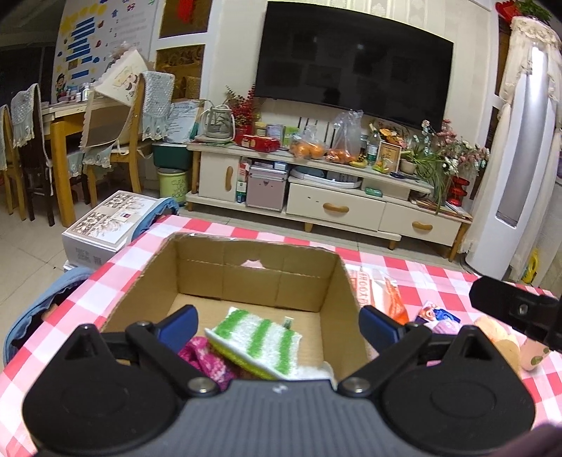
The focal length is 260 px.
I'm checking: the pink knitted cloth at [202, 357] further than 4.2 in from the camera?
yes
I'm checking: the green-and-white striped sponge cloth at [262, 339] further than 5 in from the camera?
yes
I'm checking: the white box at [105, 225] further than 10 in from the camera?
yes
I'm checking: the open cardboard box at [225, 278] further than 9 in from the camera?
yes
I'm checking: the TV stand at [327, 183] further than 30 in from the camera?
yes
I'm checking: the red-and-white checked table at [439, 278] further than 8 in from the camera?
yes
